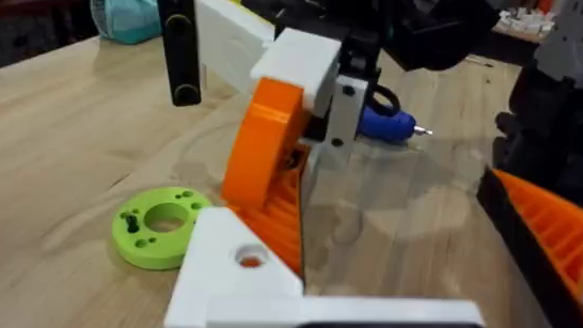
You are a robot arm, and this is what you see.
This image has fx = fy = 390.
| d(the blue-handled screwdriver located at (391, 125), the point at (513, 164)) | 15.0 cm |
